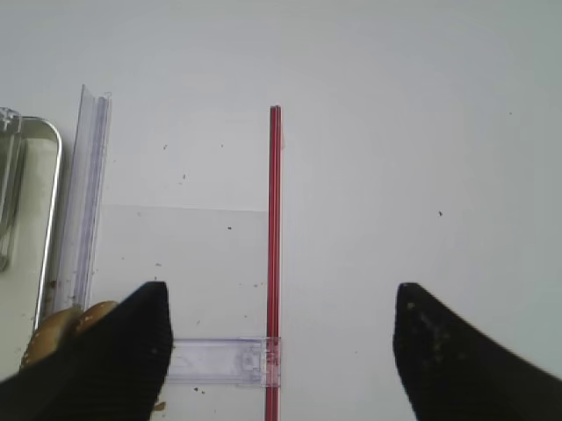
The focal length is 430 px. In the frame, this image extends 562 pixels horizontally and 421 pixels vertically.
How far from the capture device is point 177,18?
0.44 m

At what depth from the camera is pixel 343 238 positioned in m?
0.39

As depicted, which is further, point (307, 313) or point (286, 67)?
point (286, 67)

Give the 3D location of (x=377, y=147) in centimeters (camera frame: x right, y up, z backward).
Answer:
(8.9, 4.7, -41.0)

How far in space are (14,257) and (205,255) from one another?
162mm

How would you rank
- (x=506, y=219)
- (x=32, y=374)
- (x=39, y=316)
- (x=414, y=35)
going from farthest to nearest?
(x=414, y=35)
(x=506, y=219)
(x=39, y=316)
(x=32, y=374)

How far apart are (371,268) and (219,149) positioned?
176 millimetres

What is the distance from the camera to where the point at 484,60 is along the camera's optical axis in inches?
17.24

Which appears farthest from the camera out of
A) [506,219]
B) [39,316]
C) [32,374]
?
[506,219]

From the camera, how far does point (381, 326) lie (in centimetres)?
36.9

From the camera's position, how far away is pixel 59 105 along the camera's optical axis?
16.01 inches

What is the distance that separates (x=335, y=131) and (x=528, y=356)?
258 millimetres

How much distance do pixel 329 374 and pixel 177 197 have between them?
0.20 meters

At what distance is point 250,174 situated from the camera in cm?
39.8

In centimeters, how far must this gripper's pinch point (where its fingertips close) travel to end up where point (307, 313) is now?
25.9

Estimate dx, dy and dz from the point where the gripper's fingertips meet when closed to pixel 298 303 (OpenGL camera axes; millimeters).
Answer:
(13, -59, -252)

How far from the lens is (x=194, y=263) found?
0.38 meters

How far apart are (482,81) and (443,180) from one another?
0.12m

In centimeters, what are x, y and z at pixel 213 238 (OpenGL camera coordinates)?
(-6.2, -3.6, -38.2)

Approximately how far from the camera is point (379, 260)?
1.256ft

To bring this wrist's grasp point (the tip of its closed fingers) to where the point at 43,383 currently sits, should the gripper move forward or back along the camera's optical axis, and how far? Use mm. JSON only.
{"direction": "back", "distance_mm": 48}

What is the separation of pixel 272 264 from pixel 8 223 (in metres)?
0.23

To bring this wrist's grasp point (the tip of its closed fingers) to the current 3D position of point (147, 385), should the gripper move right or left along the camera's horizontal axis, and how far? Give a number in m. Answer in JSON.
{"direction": "left", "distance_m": 0.032}

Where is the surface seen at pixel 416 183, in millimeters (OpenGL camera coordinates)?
(125, 13, -402)

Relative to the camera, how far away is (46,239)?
361 millimetres

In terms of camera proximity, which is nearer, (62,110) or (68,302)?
(68,302)

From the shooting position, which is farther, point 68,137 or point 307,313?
point 68,137
